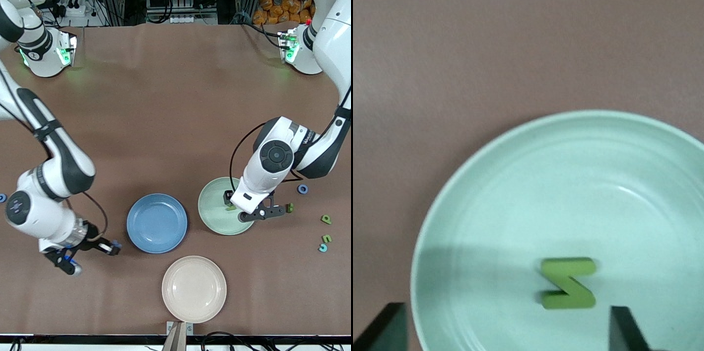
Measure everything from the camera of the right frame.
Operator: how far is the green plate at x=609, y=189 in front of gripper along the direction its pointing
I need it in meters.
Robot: 0.059
